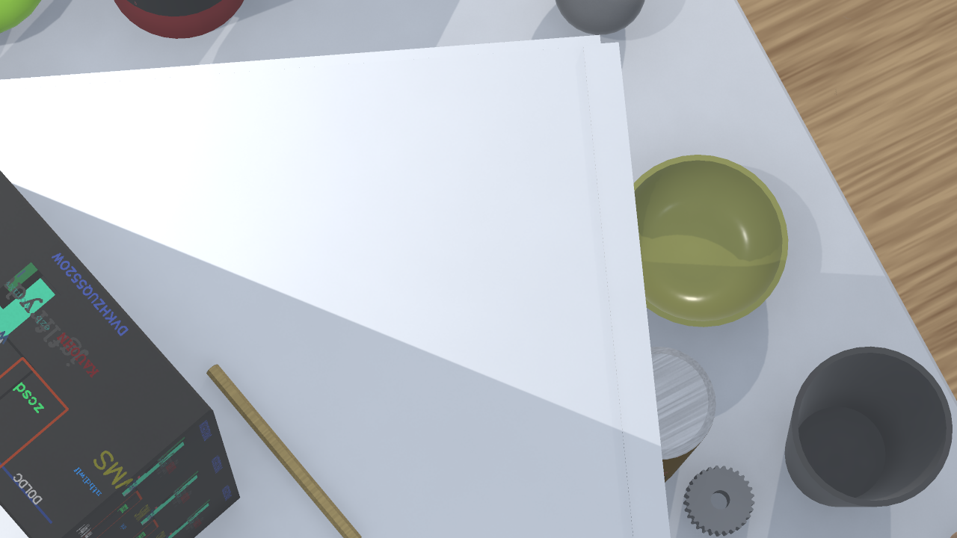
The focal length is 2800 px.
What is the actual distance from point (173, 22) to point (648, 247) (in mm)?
269

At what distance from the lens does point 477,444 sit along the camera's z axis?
3.330ft

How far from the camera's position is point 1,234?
2.667ft

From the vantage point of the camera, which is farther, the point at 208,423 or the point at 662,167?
the point at 662,167

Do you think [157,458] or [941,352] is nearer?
[157,458]

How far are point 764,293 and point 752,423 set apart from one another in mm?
68

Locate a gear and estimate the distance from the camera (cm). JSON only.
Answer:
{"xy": [733, 495], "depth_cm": 141.2}

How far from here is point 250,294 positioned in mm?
1022

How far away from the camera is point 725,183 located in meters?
1.44

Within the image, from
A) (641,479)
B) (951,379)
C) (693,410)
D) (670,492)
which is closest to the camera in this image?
(641,479)

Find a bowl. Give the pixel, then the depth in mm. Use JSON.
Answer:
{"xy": [708, 240], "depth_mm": 1445}

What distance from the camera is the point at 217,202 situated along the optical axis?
1029 millimetres

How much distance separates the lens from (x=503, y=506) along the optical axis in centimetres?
101.1

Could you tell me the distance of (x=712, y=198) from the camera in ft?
4.75

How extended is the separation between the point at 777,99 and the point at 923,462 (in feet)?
0.72

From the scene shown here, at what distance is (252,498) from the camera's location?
1007 millimetres

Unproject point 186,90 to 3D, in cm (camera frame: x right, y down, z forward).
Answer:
(-10.8, -6.6, 103.7)

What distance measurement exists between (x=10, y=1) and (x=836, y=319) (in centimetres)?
45.0

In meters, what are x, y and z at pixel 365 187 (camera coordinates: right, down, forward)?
(-0.042, -0.030, 1.032)
